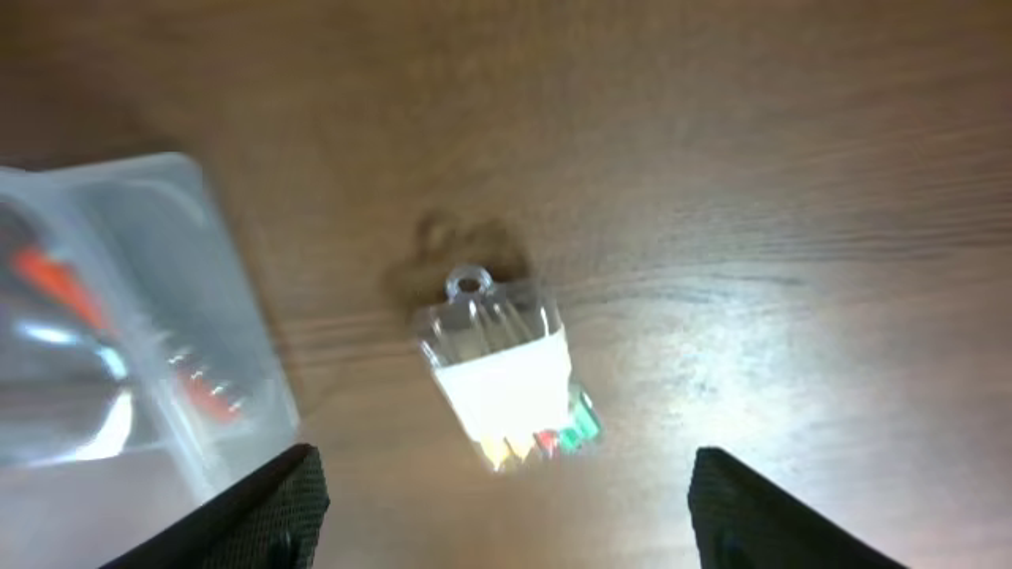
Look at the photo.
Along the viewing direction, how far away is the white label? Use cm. 24.8 cm.
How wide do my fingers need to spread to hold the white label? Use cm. Something like 6.0 cm.
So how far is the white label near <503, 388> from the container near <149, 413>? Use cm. Somewhere around 20.6 cm.
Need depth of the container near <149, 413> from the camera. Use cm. Roughly 28.8 cm from the viewpoint.
